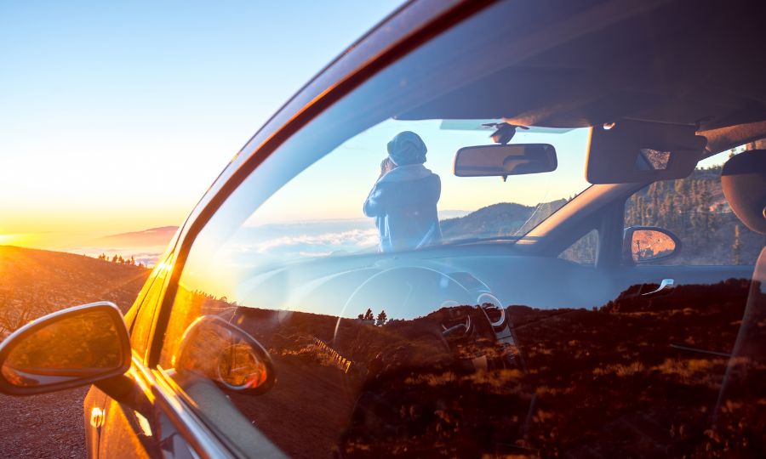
Q: Judging from the image, how far is pixel (225,348) from the woman standing at (406,197)? No need to be exact. Reply in plain English.
A: Approximately 6 ft.
Q: Give the depth of the woman standing at (406,197) relative to the camera. No need to be exact. Reply in plain English.
A: Looks like 13 ft.
Q: So how far away from us is pixel (527,30) in this picture? No need to be exact. Reply in plain English.
A: Roughly 10 ft.
Q: Please determine how far apart pixel (527,30) and pixel (763,331) are. No need to be exact. Reply in plain English.
A: That's roughly 6 ft.
